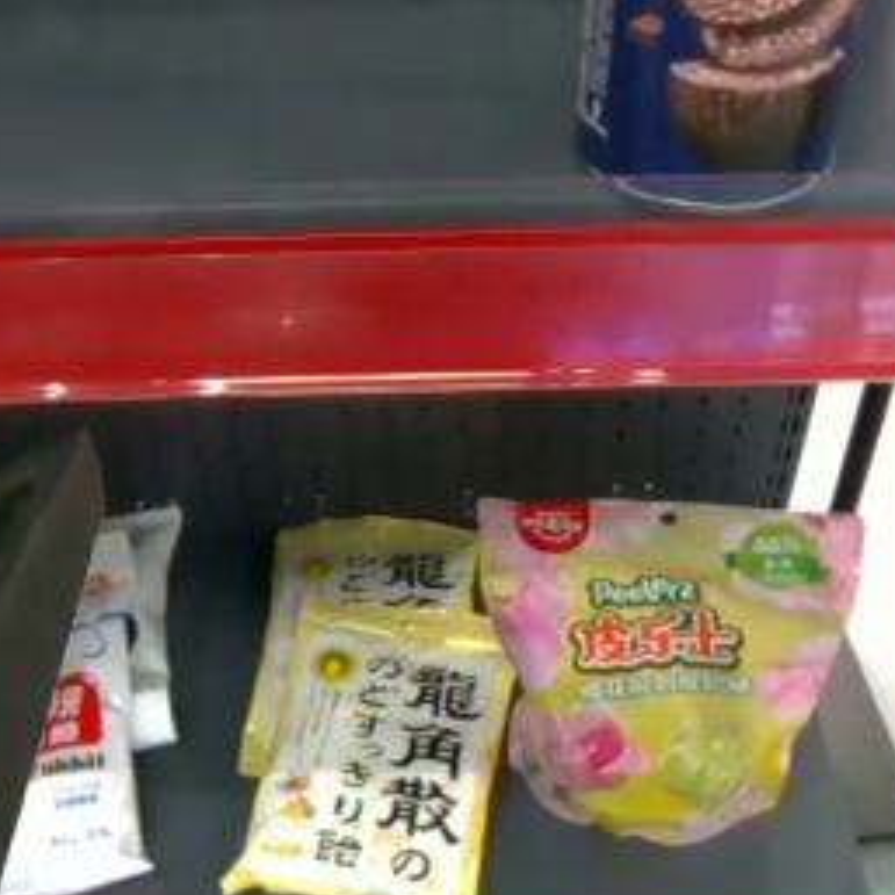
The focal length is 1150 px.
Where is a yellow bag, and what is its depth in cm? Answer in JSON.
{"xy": [370, 802], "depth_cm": 62.5}
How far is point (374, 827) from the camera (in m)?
0.615
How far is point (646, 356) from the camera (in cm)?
28.7
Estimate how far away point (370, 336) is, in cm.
28.1
